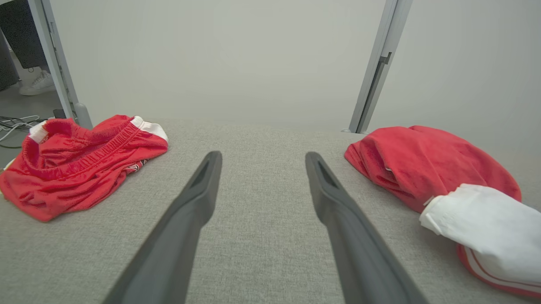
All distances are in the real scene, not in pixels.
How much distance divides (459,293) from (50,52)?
107.6 centimetres

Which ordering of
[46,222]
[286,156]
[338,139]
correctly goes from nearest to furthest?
[46,222] → [286,156] → [338,139]

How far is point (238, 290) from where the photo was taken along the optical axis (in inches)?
7.12

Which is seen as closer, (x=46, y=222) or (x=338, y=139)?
(x=46, y=222)

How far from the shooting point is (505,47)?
59.3cm

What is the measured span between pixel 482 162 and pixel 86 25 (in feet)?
3.17

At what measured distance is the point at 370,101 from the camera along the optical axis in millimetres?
713

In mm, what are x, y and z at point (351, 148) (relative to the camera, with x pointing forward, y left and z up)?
(354, -129, 6)

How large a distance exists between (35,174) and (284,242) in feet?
0.96

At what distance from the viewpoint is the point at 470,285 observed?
193mm

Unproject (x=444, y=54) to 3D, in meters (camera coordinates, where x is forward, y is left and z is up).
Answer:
(0.618, -0.509, 0.287)

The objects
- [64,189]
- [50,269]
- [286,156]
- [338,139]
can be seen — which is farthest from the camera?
[338,139]

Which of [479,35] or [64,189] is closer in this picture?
[64,189]

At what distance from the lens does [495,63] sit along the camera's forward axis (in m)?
0.62

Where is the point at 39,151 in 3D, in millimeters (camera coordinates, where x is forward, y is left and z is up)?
(252, 278, 1)

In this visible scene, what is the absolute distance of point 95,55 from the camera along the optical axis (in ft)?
2.20

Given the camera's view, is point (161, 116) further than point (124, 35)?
Yes

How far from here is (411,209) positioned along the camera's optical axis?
0.26m

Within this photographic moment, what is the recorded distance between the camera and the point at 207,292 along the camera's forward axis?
17.8cm

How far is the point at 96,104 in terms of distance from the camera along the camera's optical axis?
2.531 ft

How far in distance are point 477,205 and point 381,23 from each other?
0.58m

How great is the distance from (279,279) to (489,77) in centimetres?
87.1

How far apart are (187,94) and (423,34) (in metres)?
0.74
